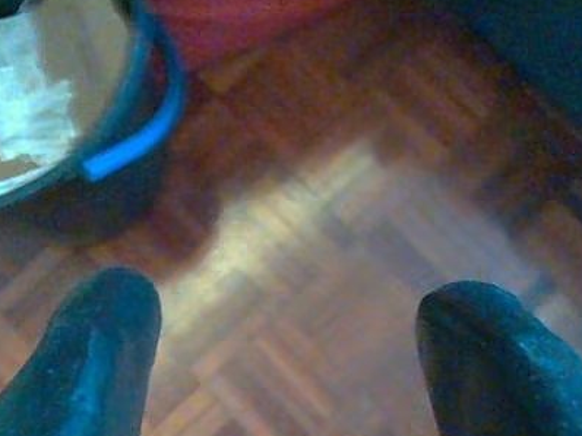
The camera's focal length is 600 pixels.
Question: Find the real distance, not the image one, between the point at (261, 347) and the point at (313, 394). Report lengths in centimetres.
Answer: 8.1 cm

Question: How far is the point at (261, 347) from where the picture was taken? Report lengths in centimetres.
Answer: 67.9 cm

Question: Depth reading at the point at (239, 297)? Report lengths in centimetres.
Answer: 69.2 cm

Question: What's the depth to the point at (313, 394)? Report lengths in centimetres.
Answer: 66.4 cm

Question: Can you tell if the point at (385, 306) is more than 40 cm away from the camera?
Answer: yep

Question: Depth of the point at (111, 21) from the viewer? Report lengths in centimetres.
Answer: 49.2 cm

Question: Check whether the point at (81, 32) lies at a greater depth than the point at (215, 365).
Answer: nope

